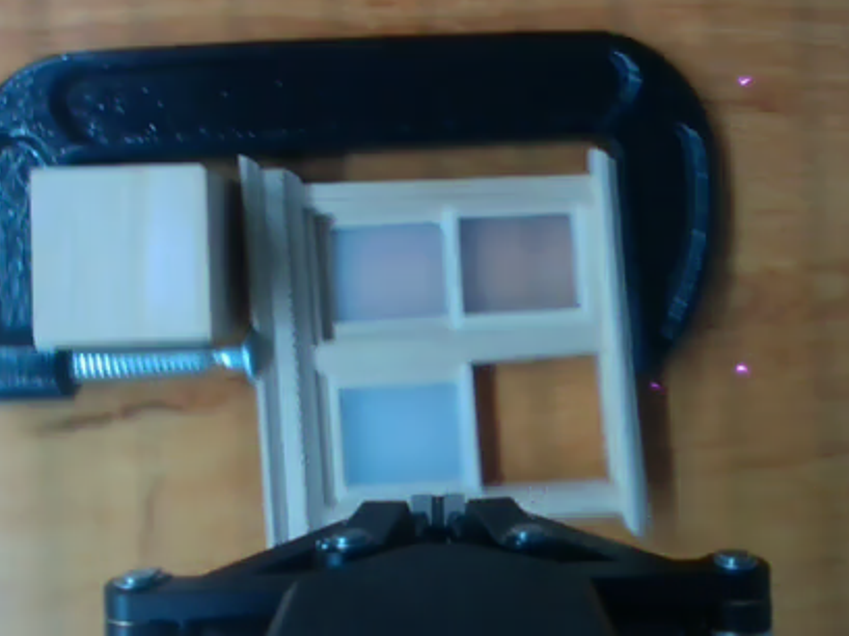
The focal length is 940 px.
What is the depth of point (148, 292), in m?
0.33
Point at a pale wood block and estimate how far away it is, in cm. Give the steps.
Location: (133, 256)
Edge pixels: (32, 259), (243, 259)
Span in the image = 243 - 32 = 211 px
Actual span ≈ 7.4 cm
Distance = focal length * actual span / span in the image = 940 * 7.4 / 211 = 33.0 cm
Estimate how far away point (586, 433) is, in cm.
39.1
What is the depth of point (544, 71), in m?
0.38
